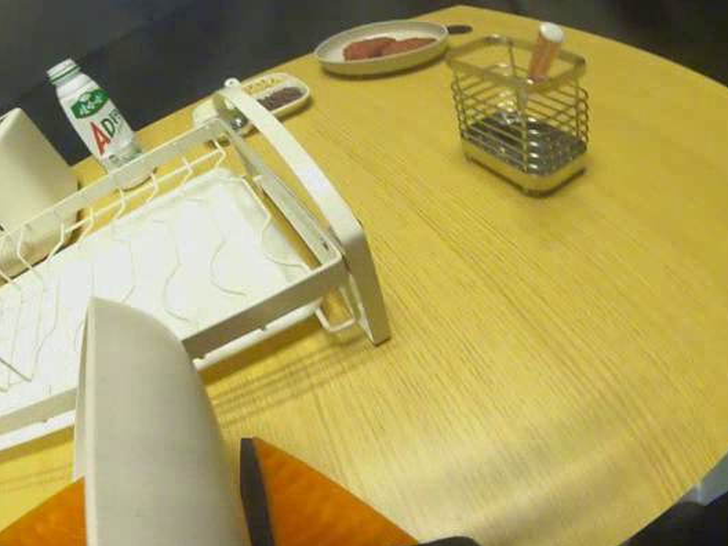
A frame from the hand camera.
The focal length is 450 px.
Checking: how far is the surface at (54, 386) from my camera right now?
Approximately 0.266 meters
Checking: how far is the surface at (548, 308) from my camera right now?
Approximately 0.267 meters
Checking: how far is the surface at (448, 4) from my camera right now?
Approximately 0.906 meters
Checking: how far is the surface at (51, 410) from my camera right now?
Approximately 0.183 meters
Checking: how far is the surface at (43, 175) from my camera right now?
Approximately 0.393 meters
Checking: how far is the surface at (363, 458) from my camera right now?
Approximately 0.216 meters
